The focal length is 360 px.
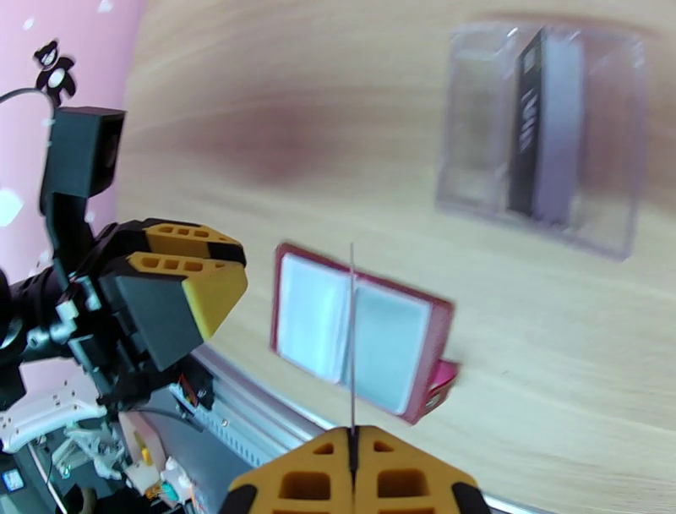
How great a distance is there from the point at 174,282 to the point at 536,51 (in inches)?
7.73

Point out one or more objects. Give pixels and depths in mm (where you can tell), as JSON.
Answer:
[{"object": "clear tray", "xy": [541, 135]}, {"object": "card holder", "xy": [393, 347], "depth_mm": 252}]

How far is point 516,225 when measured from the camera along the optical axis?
0.196 meters

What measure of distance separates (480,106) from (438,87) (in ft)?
0.105

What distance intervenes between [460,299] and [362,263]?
78 millimetres

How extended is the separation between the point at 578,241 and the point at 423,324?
0.117 metres

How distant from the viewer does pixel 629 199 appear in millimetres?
151

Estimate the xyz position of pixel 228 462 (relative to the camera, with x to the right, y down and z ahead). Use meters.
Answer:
(-0.188, 0.302, 0.459)

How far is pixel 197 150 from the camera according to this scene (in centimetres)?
36.1

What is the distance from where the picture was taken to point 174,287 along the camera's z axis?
150 mm

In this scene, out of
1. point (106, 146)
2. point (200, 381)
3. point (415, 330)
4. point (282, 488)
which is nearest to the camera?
point (282, 488)

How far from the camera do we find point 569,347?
0.612 ft

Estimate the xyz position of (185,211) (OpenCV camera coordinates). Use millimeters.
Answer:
(-199, -64, 392)

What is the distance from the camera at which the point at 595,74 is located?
0.146 meters

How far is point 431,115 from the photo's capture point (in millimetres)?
213

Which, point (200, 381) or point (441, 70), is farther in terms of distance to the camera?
point (200, 381)

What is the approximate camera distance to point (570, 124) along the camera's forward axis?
0.113 meters
